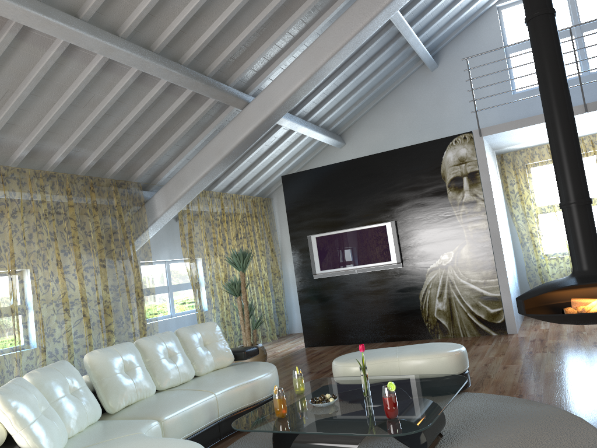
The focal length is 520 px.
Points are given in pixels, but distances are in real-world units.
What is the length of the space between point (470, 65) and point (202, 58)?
15.5 feet

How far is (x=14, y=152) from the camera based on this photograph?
5234 mm

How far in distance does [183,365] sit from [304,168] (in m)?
6.01

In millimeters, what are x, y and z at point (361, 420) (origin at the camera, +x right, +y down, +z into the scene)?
(338, 1049, 2763)

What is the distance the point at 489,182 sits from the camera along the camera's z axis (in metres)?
6.54

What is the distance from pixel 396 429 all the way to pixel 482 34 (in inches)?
291

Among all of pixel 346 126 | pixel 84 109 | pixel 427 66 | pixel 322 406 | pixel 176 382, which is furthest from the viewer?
pixel 346 126

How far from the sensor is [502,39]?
809cm

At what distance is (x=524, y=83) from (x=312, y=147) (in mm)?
3576

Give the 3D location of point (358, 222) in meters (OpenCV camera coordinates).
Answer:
(0.85, -0.02, 7.33)

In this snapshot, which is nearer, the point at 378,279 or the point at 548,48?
the point at 548,48

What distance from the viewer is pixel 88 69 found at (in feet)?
15.7

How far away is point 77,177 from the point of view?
34.4 ft

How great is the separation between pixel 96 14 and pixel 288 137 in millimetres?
4180

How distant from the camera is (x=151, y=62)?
4818 millimetres

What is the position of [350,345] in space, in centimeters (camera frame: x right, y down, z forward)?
(73, 171, 733)

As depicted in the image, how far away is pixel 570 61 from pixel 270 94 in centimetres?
478

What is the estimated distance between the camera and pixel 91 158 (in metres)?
5.94

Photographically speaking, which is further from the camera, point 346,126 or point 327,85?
point 346,126

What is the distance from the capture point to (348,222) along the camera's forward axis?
7395 millimetres

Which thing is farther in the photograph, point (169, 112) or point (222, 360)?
point (169, 112)

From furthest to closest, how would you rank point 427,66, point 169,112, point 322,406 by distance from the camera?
point 427,66, point 169,112, point 322,406

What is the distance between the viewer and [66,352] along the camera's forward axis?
9.48m
